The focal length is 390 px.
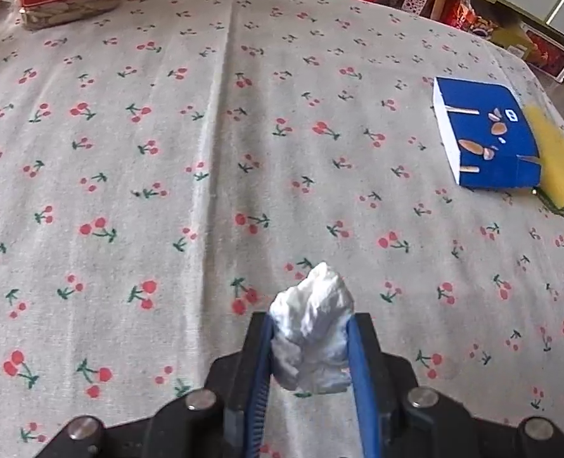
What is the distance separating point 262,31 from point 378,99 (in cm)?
11.0

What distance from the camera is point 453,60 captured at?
0.342m

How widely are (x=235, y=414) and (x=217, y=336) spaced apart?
9.3cm

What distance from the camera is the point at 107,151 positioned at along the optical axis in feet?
0.643

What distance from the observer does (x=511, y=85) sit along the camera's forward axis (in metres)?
0.349

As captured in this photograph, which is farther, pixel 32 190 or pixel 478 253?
pixel 478 253

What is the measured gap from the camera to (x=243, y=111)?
0.235 meters

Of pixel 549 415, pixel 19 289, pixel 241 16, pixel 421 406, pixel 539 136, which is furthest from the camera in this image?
pixel 241 16

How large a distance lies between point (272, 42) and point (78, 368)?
0.263 m

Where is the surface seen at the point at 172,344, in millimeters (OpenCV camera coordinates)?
(-46, 48, 153)

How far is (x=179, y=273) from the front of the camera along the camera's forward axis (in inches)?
6.70

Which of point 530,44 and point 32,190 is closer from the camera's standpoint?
point 32,190

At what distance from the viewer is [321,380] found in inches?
4.32

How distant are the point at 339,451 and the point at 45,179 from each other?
19.6 centimetres

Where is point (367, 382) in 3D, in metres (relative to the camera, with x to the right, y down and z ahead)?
(0.018, 0.033, 0.078)

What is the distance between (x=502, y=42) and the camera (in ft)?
3.385

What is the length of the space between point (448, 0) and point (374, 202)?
1210 mm

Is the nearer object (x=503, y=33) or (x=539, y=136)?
(x=539, y=136)

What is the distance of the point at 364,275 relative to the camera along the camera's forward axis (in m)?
0.195

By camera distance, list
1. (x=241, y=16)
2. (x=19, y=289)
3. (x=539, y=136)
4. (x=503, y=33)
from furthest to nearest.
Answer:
(x=503, y=33), (x=241, y=16), (x=539, y=136), (x=19, y=289)

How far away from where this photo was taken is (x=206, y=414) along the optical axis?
70 mm

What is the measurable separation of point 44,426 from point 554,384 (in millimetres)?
267

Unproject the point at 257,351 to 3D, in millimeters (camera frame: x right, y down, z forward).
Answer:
(-6, 30, 91)
